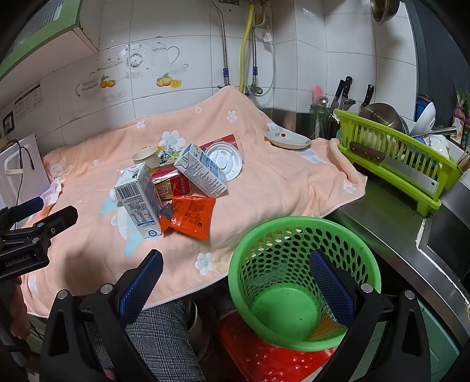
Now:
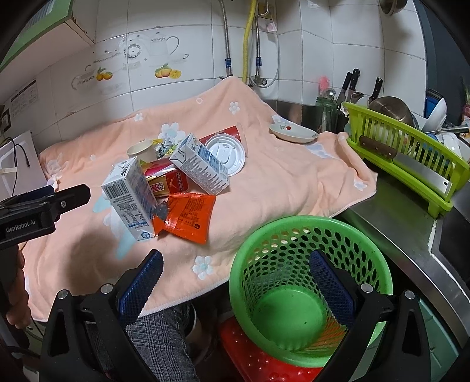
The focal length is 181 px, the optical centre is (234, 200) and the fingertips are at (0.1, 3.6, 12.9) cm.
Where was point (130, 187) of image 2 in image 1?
[141, 189]
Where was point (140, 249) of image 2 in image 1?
[147, 246]
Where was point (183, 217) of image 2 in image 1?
[187, 216]
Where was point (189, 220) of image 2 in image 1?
[192, 219]
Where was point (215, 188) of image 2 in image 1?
[214, 191]
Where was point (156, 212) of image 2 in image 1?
[162, 212]
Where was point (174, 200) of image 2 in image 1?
[178, 202]
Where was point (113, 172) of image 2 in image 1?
[124, 176]
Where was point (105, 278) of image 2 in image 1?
[113, 273]
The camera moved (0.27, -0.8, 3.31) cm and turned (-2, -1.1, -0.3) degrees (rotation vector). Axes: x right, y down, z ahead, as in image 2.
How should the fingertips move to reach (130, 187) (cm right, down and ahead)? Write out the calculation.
Match in image 1: (141, 189)
Lens distortion: too large to triangulate
Estimated depth ≈ 19.4 cm
Right of the camera ≈ -12.7 cm
Down from the camera ≈ -1.5 cm
Offset = (right, down, depth) - fingertips = (-12.7, -1.5, 19.4) - (0.1, 3.6, 12.9) = (-12.8, -5.1, 6.5) cm
Between the fingers? no
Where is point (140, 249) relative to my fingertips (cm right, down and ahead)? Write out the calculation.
Match in image 1: (147, 246)
Lens distortion: too large to triangulate
Estimated depth ≈ 23.4 cm
Right of the camera ≈ -13.8 cm
Down from the camera ≈ 7.3 cm
Offset = (right, down, depth) - fingertips = (-13.8, 7.3, 23.4) - (0.1, 3.6, 12.9) = (-13.9, 3.7, 10.5) cm
Between the fingers? no
